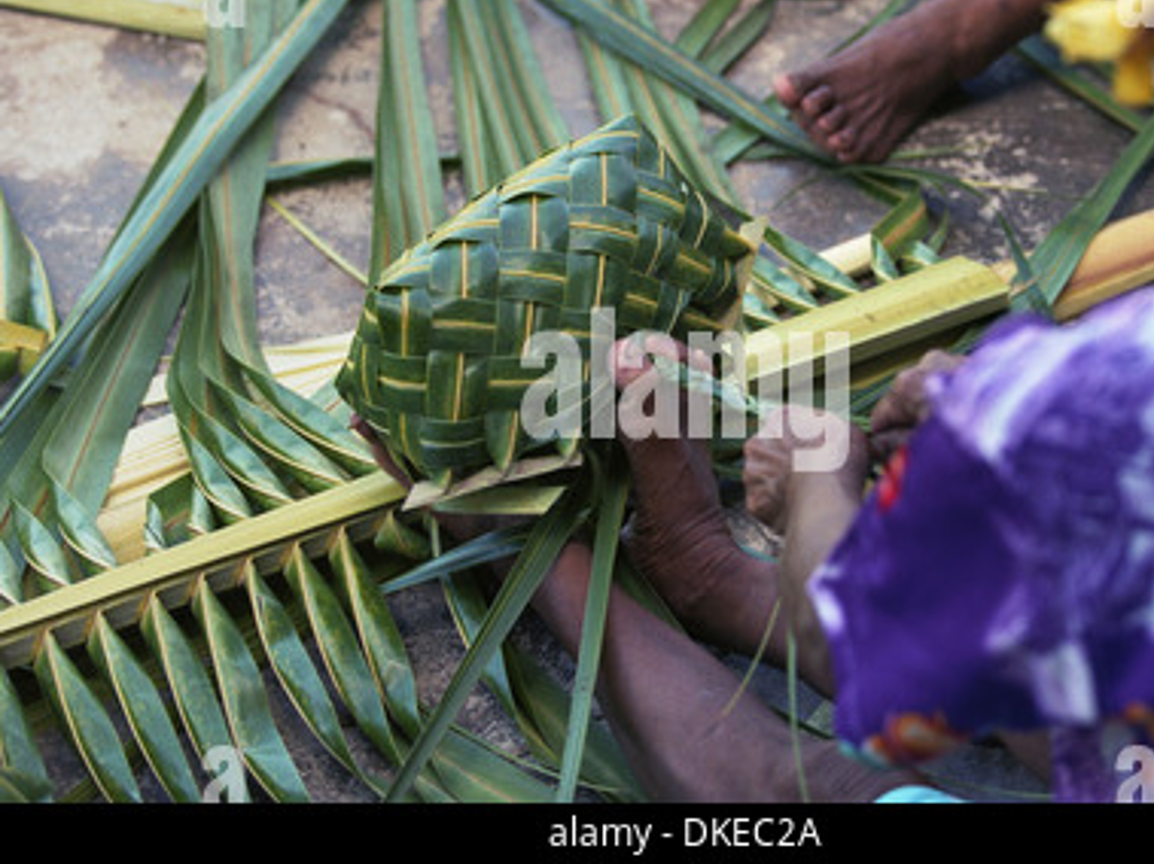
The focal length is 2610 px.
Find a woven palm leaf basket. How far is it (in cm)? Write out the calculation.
Position in the image: (531, 290)
Endpoints: (360, 415), (692, 187)
Apparent size = sqrt((692 - 360)^2 + (415 - 187)^2) = 403 px
True size ≈ 25.0 cm
Distance = focal length * true size / apparent size = 2610 * 25.0 / 403 = 161.9 cm
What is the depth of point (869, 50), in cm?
208.8
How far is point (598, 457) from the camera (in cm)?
168.9
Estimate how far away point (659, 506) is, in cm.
170.2
